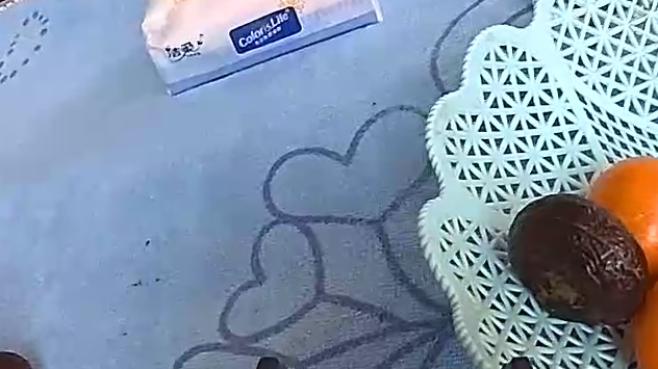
Input: I'm trying to figure out which is smaller in real life, the dark purple fruit seen at (x=578, y=260) or the tissue pack. Which is it?
Output: the dark purple fruit
Input: The tissue pack is the target. Which way does the dark purple fruit seen at (x=578, y=260) have to move in the image to reach it, right or left?
Output: left
Input: If the gripper picked up the tissue pack, would it bring it closer to the camera or farther from the camera to place it at the dark purple fruit seen at (x=578, y=260)?
Output: closer
